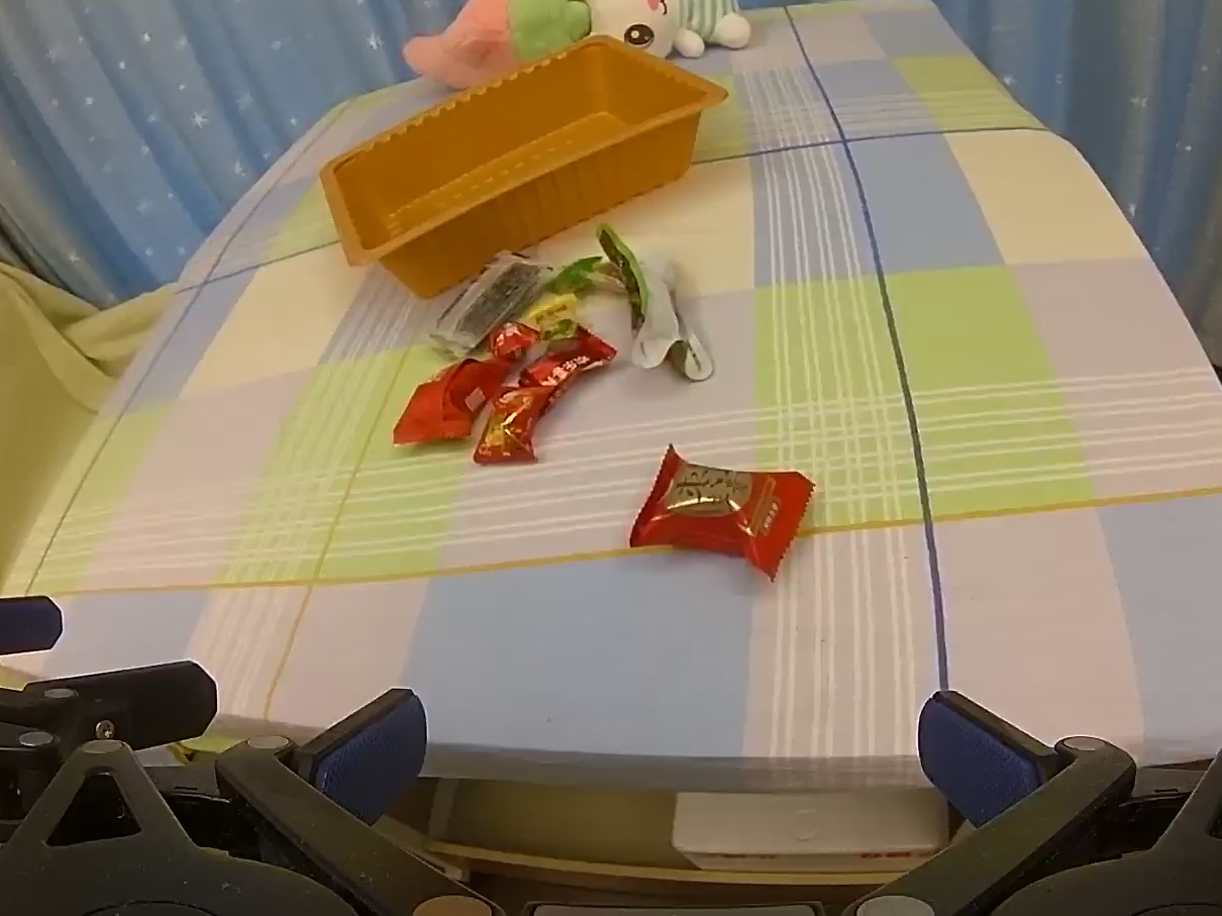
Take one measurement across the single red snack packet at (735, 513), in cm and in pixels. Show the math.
True size ≈ 6.3 cm
Edges: (648, 494), (800, 528)
Apparent size = √((800 - 648)² + (528 - 494)²) = 156 px
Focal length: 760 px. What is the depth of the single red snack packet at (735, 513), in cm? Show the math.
Distance from the camera = focal length × true size / apparent size = 760 × 6.3 / 156 = 30.7 cm
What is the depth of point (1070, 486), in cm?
29.5
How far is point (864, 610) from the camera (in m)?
0.285
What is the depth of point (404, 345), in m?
0.459
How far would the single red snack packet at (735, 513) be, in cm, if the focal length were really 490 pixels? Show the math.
Distance from the camera = focal length × true size / apparent size = 490 × 6.3 / 156 = 19.8 cm
